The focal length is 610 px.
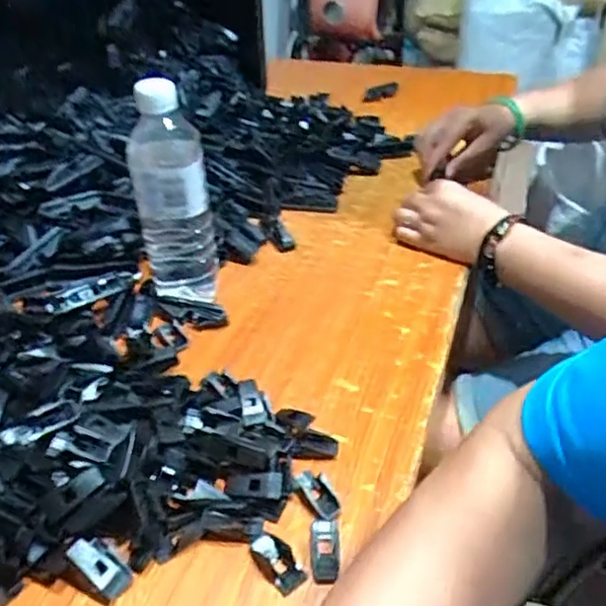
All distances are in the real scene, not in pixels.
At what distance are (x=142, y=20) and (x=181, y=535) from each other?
91.8 cm

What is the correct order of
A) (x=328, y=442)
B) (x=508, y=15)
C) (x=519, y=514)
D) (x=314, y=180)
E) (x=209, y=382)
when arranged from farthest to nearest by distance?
(x=508, y=15) > (x=314, y=180) > (x=209, y=382) > (x=328, y=442) > (x=519, y=514)

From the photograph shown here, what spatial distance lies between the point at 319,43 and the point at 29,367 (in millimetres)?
2569

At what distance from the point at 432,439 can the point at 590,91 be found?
21.18 inches

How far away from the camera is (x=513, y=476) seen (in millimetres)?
289

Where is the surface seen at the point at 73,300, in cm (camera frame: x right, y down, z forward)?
(-22.0, -0.2, 58.4)

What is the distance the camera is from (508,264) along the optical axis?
601 mm

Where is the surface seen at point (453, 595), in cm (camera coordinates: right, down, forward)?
(6.7, 13.0, 27.1)

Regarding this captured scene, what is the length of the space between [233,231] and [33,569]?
396 mm

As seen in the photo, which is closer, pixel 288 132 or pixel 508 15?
pixel 288 132

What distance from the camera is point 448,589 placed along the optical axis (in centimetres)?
27.3

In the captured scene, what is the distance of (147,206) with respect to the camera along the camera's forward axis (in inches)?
21.42

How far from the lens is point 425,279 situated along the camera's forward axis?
64.1cm

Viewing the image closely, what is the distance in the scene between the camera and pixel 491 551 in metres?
0.28

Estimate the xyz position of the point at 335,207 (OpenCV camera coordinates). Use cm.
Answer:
(4.1, -12.0, 77.0)

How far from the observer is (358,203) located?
2.557 feet

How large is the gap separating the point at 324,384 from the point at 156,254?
213mm

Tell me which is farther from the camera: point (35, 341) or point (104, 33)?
point (104, 33)

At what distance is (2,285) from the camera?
628 millimetres

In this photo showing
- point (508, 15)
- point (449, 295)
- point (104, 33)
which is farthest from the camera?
point (508, 15)

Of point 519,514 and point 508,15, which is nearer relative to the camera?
point 519,514

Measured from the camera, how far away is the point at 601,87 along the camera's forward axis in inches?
33.27

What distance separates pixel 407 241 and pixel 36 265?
40.2 cm
